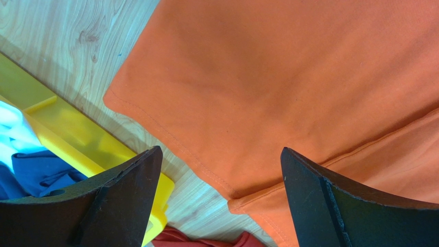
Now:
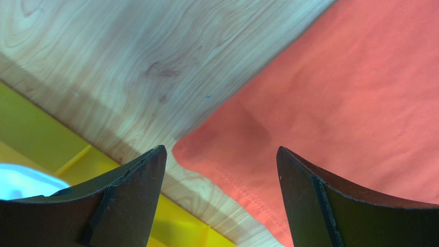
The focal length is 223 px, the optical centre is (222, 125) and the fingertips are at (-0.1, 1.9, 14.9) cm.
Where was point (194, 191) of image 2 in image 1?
[133, 134]
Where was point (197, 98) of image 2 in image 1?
[113, 56]
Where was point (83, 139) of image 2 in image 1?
[54, 93]
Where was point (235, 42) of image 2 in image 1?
[124, 9]
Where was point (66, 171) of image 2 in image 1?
[36, 110]
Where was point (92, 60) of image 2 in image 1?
[46, 33]
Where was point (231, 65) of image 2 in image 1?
[127, 28]
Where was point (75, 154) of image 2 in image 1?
[43, 99]
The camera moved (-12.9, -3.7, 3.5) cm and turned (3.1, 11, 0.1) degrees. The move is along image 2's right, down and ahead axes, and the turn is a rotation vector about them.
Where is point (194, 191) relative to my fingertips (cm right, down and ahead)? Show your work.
Match in image 1: (133, 134)
Lens distortion: small
Without the rotation = (133, 134) rotated by (-3.1, -11, -0.1) degrees = (78, 148)
Parallax in x = 78 - 194 = -116 px
Pixels from centre = 78 - 222 = -144 px
Depth = (focal length · move right - pixels from centre · move ahead) / parallax = (223 · (-12.9) - (-144) · 3.5) / (-116) = (-2876.7 - (-504)) / (-116) = -2372.7 / (-116) = 20.5 cm
Right of the camera = (x - centre x) · depth / focal length = (194 - 222) · 20.5 / 223 = -2.6 cm
Down from the camera = (y - centre y) · depth / focal length = (191 - 125) · 20.5 / 223 = 6.1 cm
From the fingertips = (right, down, depth) - fingertips = (-2.6, 6.1, 20.5) - (-0.1, 1.9, 14.9) = (-2.5, 4.2, 5.6) cm
Between the fingers? no
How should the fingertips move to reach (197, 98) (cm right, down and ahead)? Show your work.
Match in image 1: (113, 56)
Lens distortion: small
Without the rotation = (113, 56) rotated by (-3.1, -11, -0.1) degrees = (56, 62)
Parallax in x = 56 - 197 = -141 px
Pixels from centre = 56 - 222 = -166 px
Depth = (focal length · move right - pixels from centre · move ahead) / parallax = (223 · (-12.9) - (-166) · 3.5) / (-141) = (-2876.7 - (-581)) / (-141) = -2295.7 / (-141) = 16.3 cm
Right of the camera = (x - centre x) · depth / focal length = (197 - 222) · 16.3 / 223 = -1.8 cm
Down from the camera = (y - centre y) · depth / focal length = (98 - 125) · 16.3 / 223 = -2.0 cm
From the fingertips = (right, down, depth) - fingertips = (-1.8, -2.0, 16.3) - (-0.1, 1.9, 14.9) = (-1.7, -3.9, 1.4) cm
Between the fingers? no
